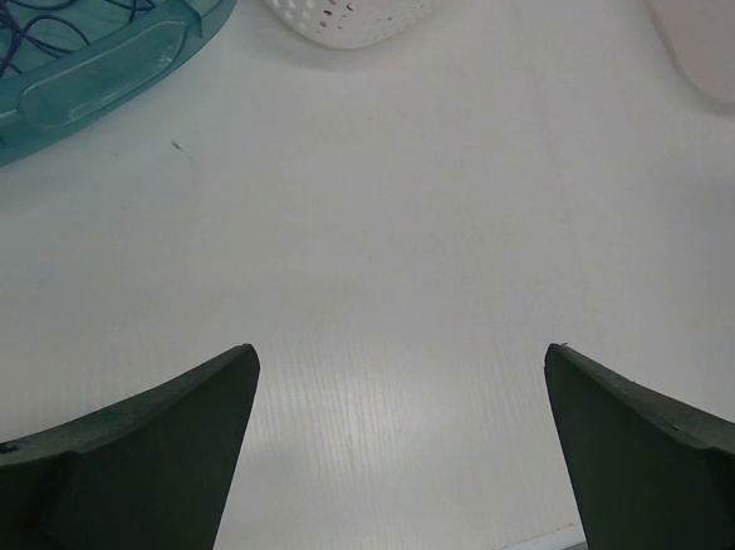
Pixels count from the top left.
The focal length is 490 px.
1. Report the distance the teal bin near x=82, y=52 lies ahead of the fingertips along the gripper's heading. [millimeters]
134mm
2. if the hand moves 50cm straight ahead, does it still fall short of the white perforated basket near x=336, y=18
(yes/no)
no
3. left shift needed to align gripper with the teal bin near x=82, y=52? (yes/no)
yes
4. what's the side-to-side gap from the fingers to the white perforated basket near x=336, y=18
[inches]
left: 2in
